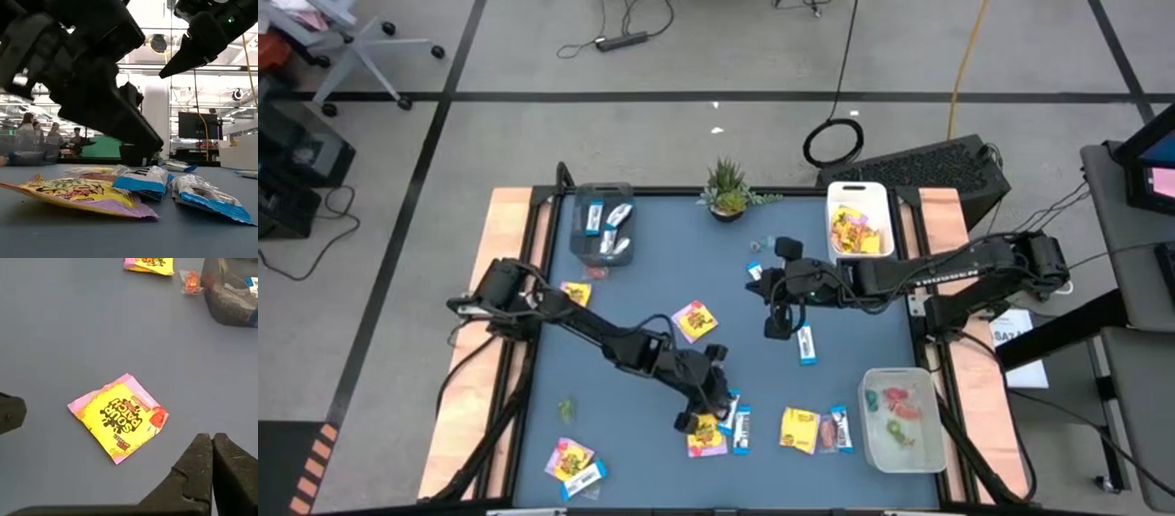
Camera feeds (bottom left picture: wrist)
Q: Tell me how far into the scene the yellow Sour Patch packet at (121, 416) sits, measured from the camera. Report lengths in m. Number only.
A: 0.294
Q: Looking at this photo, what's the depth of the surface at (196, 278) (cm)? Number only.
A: 44.8
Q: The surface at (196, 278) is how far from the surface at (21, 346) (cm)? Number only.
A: 28.2
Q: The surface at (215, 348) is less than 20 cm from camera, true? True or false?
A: False
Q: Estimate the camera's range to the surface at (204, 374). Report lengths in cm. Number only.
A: 34.7
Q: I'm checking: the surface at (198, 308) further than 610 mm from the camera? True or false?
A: False
